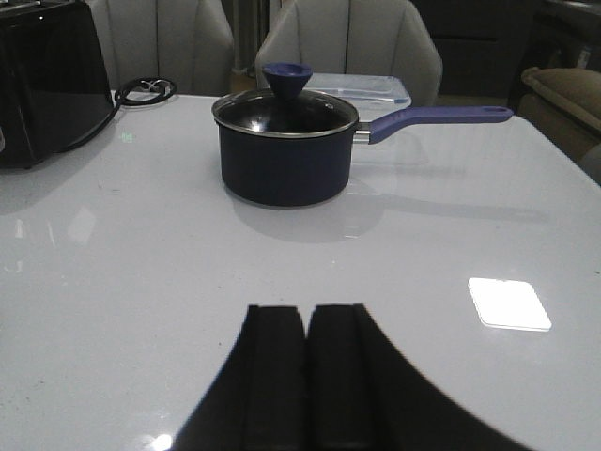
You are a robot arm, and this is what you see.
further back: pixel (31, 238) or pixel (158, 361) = pixel (31, 238)
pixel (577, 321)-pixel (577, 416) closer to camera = pixel (577, 416)
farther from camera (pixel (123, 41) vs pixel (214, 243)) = pixel (123, 41)
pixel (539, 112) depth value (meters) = 1.310
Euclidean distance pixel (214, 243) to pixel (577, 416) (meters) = 0.328
